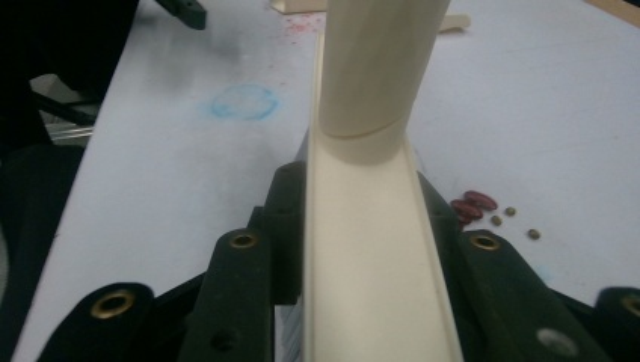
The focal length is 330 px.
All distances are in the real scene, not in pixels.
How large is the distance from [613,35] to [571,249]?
0.910 ft

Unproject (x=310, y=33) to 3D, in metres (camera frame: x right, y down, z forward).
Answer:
(-0.008, -0.143, 0.316)

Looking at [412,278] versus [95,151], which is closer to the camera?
[412,278]

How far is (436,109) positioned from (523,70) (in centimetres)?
10.2

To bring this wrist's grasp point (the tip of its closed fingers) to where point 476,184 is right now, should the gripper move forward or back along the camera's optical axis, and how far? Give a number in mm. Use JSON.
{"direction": "forward", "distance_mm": 76}

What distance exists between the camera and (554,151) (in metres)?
0.21

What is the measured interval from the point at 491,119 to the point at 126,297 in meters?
0.24

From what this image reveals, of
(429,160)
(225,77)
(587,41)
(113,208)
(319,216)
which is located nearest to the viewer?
(319,216)

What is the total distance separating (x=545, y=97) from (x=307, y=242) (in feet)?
0.84

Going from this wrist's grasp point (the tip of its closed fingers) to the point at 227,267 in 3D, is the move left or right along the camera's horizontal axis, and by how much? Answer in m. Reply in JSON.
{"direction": "left", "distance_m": 0.027}

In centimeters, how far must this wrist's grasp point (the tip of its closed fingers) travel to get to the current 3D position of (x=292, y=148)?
10.4

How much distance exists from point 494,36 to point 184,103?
0.946 ft

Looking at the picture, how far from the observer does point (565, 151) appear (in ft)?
0.68

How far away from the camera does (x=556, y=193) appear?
18.4cm

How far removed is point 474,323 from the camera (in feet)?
0.20

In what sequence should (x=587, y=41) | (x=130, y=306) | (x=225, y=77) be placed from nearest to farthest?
(x=130, y=306), (x=225, y=77), (x=587, y=41)

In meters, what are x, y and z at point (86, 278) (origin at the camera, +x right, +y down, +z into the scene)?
(-0.109, 0.045, 0.152)

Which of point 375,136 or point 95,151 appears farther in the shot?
point 95,151

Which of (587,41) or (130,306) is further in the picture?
(587,41)

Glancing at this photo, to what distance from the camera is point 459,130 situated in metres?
0.22

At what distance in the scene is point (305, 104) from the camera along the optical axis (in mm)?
241

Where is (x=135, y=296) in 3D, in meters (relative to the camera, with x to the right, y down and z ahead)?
(-0.034, 0.021, 0.061)

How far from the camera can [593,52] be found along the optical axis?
0.29 m

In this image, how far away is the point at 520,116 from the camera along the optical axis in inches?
9.05

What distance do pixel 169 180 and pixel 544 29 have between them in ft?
1.21

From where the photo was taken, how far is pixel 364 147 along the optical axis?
0.09 m

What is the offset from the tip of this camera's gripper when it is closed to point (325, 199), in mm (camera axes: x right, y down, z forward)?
(-7, -4, -28)
